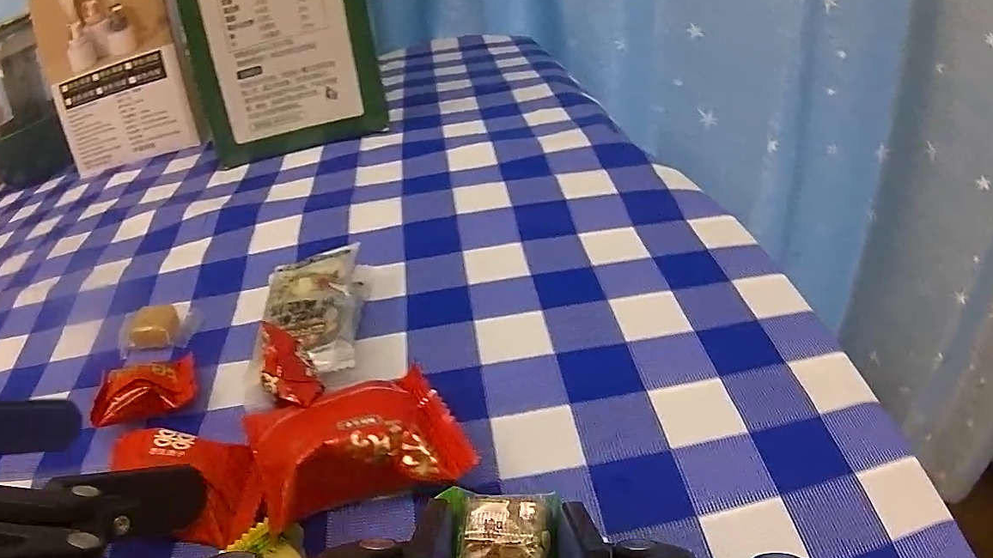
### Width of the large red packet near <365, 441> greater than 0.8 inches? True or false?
true

